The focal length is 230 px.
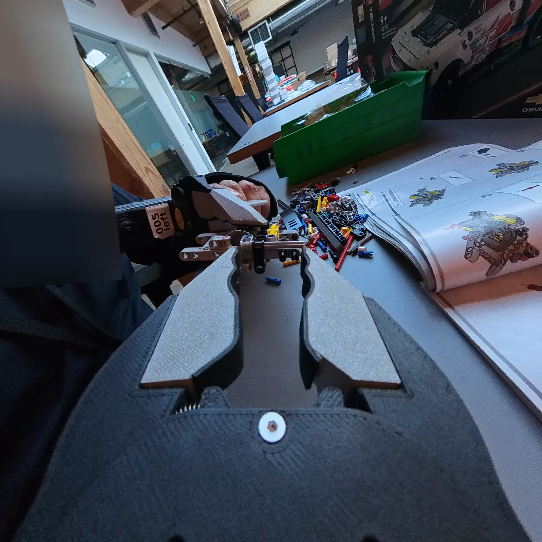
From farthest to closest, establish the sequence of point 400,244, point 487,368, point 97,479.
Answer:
point 400,244, point 487,368, point 97,479

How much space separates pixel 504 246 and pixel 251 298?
0.752ft

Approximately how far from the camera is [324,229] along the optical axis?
0.31 m

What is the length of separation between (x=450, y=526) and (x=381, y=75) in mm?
774

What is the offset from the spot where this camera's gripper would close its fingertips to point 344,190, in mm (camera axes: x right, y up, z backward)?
(131, 129, -251)

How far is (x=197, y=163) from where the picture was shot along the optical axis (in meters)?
4.55

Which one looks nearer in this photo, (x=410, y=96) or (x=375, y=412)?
(x=375, y=412)

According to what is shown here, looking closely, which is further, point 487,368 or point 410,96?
point 410,96

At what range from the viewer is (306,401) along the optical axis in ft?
0.55

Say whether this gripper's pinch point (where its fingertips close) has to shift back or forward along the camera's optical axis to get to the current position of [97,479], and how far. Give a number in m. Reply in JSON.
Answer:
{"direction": "back", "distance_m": 0.110}

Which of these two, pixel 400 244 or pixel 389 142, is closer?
pixel 400 244

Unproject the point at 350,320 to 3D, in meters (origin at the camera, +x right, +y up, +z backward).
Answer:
(0.029, -0.018, -0.082)

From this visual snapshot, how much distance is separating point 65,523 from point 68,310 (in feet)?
0.89

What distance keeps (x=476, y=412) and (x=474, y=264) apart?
0.10 meters

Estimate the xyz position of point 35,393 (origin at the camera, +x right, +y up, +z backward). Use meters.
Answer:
(-0.204, -0.106, -0.197)

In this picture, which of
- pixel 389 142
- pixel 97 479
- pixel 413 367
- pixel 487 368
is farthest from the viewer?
pixel 389 142

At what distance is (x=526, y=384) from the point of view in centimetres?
12.2

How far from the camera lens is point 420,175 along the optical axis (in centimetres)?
33.8

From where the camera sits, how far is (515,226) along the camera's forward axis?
158 millimetres

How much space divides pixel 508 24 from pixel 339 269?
0.43m

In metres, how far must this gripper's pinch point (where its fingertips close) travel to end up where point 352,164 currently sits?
0.42

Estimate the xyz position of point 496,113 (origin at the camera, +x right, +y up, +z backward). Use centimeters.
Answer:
(37.0, 25.9, -37.4)

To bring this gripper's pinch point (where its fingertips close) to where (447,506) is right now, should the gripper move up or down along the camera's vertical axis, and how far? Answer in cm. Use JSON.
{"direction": "down", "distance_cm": 5.5}

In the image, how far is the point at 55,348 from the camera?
22.0cm

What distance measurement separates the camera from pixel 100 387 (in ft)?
0.20

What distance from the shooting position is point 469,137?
0.37m
